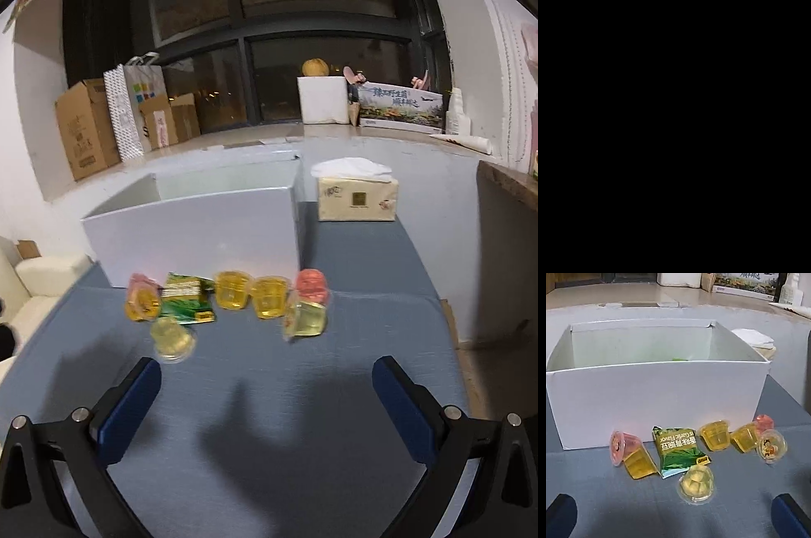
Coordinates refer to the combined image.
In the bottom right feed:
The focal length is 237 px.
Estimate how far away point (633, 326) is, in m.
0.410
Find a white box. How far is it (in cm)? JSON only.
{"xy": [655, 396], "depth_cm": 28.1}
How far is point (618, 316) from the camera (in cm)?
51.2
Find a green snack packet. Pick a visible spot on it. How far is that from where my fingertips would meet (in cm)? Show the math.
Where the fingertips would meet: at (675, 489), depth ≈ 13.1 cm
Green snack packet: at (680, 450), depth ≈ 29.7 cm
Ahead = object depth - fingertip depth = 29.7 - 13.1 = 16.6 cm
Right of the fingertips ≈ 0.6 cm
Down from the fingertips ≈ -0.5 cm
Total distance = sqrt(ahead^2 + right^2 + down^2) = sqrt(16.6^2 + 0.6^2 + (-0.5)^2) = 16.6 cm
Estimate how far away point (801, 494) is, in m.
0.277
